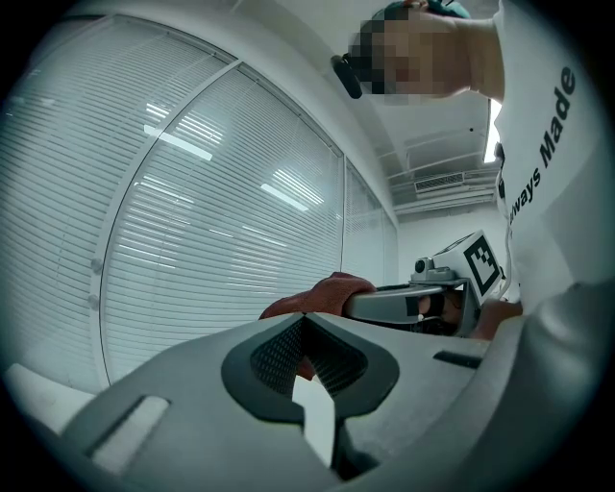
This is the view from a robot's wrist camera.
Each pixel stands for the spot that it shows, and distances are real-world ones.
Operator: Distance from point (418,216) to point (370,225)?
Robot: I get 2.079 metres.
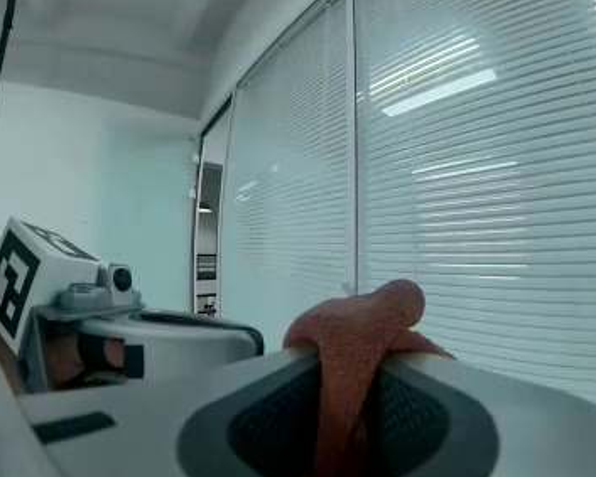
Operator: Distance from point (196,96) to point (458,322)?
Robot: I get 2.701 metres.
